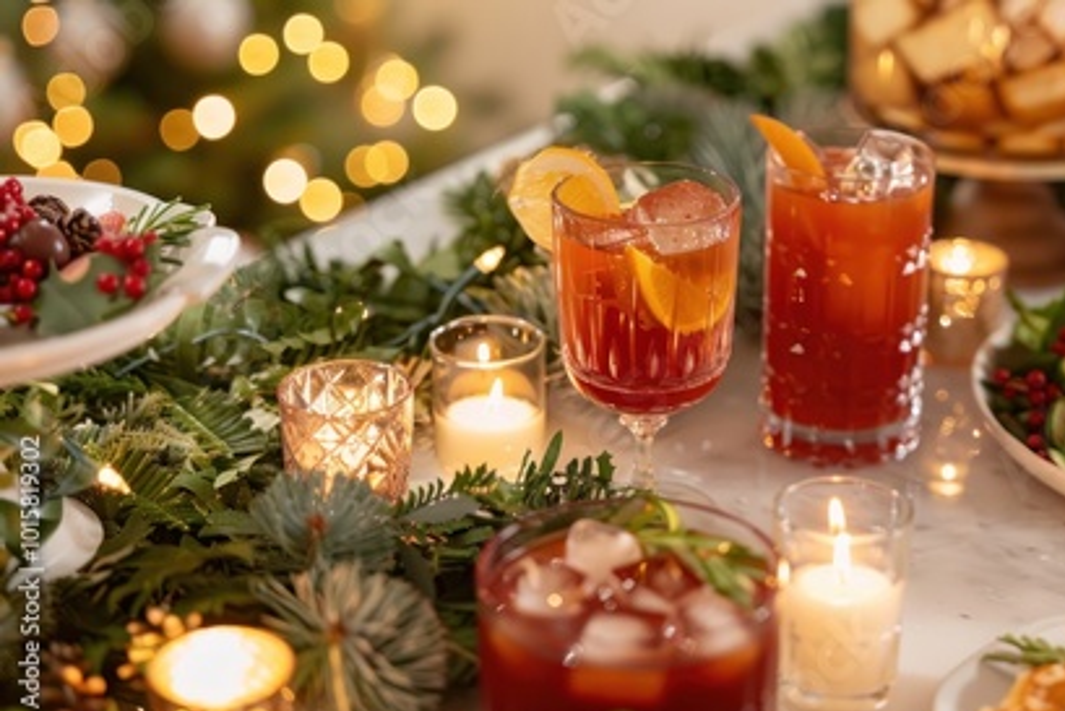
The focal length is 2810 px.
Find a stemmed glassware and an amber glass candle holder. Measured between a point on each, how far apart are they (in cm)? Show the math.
Stemmed glassware: at (647, 292), depth ≈ 111.0 cm
Amber glass candle holder: at (350, 423), depth ≈ 110.4 cm
Gap in the image plane ≈ 12.8 cm
Depth gap = 111.0 - 110.4 = 0.6 cm
Straight-line distance = sqrt(gap in the image plane^2 + depth gap^2) = sqrt(12.8^2 + 0.6^2) = 12.8 cm
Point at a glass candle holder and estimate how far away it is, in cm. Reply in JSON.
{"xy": [842, 592], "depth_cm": 102.9}
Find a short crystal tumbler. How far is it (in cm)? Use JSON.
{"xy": [847, 298], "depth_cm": 119.7}
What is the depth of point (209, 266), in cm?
101.7
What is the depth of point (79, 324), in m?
0.99
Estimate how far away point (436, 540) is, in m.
1.08
